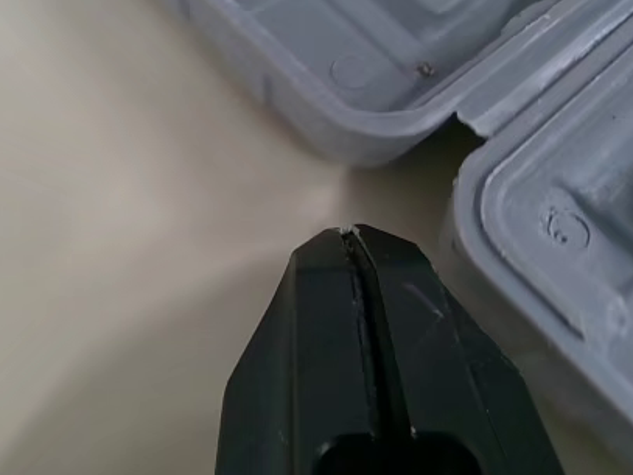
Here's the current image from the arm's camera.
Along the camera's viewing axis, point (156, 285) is 10.6 cm out.
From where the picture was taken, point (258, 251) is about 10.9 cm away.
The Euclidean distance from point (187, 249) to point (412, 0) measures 7.2 cm.
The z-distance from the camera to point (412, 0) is 12.9 cm.
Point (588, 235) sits 10.4 cm from the camera.
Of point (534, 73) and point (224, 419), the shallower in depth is point (224, 419).
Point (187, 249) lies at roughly 10.9 cm from the camera.
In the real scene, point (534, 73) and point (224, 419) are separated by 7.8 cm, point to point.
